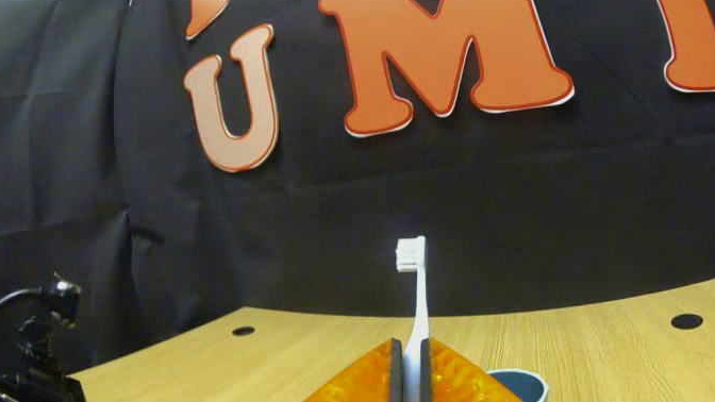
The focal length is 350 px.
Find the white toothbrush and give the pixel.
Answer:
(422, 314)

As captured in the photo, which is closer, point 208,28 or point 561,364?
point 561,364

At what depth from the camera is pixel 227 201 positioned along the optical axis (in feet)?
2.49

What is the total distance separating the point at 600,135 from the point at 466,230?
0.28 meters

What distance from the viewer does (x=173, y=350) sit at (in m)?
0.62

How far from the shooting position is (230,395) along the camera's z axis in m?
0.43

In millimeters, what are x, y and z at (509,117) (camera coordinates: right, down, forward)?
(216, -139, 446)

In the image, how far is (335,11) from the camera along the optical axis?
496 mm

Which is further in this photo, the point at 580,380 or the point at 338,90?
the point at 338,90

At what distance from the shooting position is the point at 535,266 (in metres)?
0.51

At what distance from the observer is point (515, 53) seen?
0.40 meters

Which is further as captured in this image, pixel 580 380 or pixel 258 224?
pixel 258 224

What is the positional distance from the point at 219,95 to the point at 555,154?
0.67 m

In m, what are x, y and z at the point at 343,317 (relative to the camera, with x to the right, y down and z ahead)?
(-0.037, 0.289, 0.711)

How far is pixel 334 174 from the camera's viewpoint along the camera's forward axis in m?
0.61

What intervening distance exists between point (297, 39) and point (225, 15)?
24.3 centimetres

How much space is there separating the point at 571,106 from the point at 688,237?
335mm

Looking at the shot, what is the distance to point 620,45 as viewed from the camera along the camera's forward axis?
32.6 centimetres
